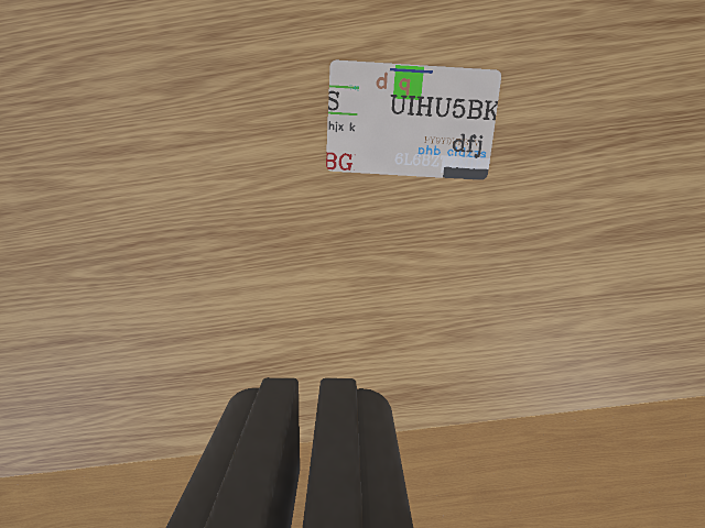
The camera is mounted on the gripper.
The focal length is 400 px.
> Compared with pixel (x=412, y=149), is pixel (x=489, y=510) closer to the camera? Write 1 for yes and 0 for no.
0
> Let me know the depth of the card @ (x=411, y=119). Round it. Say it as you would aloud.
eight inches
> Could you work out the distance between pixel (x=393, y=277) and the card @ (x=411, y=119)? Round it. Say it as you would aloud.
three inches
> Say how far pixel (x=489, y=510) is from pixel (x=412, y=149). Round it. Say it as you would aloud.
fifty-one inches
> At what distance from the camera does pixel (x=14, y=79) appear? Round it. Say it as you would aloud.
eight inches
